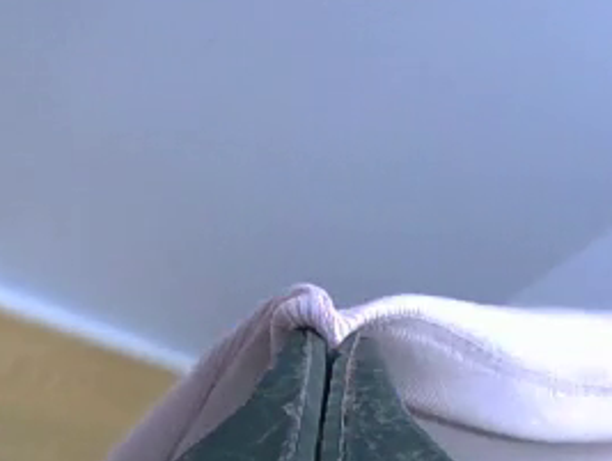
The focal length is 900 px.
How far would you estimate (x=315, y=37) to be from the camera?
0.72 m

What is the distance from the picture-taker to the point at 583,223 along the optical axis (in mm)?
993

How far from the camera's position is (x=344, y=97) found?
77.4cm

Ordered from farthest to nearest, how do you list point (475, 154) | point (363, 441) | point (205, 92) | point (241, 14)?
point (475, 154), point (205, 92), point (241, 14), point (363, 441)

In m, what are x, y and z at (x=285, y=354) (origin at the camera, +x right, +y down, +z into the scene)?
(-0.003, 0.018, 0.130)

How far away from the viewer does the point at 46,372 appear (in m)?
0.86

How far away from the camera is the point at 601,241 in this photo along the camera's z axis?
1.02m

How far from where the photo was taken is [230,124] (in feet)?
2.52

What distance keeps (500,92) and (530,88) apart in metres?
0.03

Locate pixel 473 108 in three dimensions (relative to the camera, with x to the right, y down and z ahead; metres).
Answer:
(0.154, -0.111, 0.818)

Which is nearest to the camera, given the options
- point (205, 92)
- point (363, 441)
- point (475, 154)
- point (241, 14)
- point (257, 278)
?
point (363, 441)

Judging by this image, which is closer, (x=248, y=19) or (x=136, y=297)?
(x=248, y=19)

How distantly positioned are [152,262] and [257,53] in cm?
25.5

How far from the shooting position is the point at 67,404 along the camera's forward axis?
0.85m

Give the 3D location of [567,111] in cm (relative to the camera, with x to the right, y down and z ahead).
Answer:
(25.2, -11.4, 85.0)

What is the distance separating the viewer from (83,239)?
0.83m

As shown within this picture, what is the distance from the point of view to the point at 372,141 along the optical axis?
2.689 ft

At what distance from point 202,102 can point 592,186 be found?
44.8 cm

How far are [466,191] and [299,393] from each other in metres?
0.81

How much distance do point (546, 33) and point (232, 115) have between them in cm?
28.1

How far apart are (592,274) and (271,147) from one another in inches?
17.24

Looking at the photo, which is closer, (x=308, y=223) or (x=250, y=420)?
(x=250, y=420)

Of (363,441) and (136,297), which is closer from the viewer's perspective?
(363,441)
